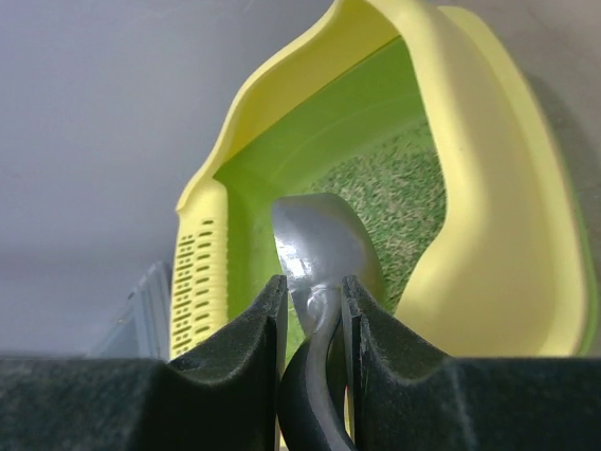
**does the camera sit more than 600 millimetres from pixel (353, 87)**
No.

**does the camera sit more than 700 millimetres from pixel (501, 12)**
No.

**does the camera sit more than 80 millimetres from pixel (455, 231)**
Yes.

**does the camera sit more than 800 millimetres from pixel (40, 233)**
No.

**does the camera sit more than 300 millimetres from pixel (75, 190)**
Yes.

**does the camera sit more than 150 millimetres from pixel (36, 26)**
Yes.

